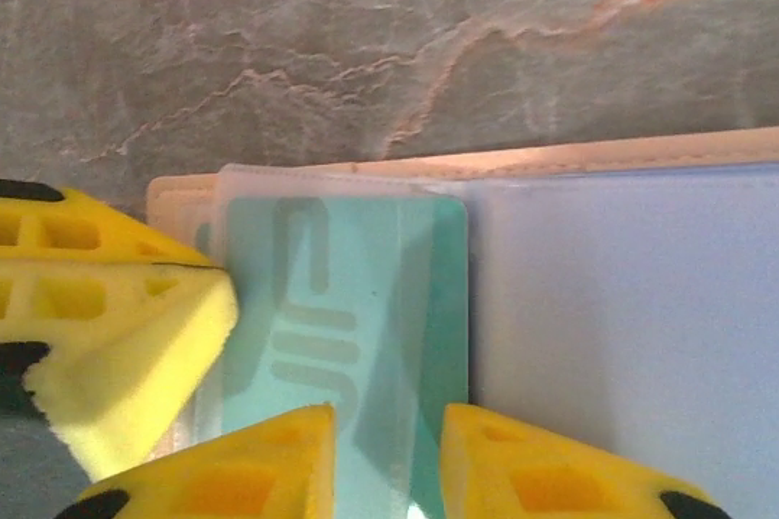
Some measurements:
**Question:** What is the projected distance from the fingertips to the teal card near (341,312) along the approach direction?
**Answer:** 1.8 cm or so.

